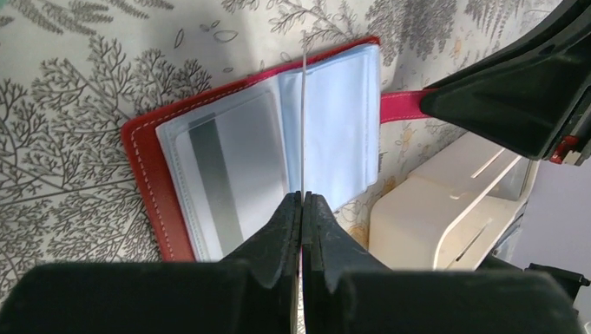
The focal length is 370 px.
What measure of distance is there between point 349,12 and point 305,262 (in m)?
0.163

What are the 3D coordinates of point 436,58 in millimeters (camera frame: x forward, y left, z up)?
(289, -112, 86)

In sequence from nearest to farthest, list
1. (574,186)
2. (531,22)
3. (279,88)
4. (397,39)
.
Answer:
(279,88), (397,39), (531,22), (574,186)

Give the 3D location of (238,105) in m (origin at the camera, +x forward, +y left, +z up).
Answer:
(0.161, 0.025, 0.027)

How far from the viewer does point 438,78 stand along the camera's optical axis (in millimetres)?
303

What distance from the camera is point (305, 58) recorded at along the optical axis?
187 millimetres

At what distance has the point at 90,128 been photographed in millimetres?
130

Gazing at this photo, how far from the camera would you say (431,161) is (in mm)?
329

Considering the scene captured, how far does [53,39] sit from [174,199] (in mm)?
71

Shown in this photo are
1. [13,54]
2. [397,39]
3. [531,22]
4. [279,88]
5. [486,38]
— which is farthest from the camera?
[531,22]

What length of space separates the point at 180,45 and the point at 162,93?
0.064 ft

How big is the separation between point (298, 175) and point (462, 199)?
0.457 ft

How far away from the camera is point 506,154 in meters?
0.323

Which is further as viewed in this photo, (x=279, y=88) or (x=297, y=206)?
(x=279, y=88)

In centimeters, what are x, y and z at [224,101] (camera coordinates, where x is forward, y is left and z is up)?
(15.6, 3.0, 2.7)

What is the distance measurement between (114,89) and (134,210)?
0.159ft

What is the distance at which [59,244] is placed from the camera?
5.32 inches

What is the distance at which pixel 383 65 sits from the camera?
241 mm

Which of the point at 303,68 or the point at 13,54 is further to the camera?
the point at 303,68

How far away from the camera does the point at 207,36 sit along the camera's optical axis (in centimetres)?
14.9

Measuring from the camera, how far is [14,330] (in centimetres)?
3.1

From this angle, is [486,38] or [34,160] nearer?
[34,160]

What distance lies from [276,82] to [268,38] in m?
0.020
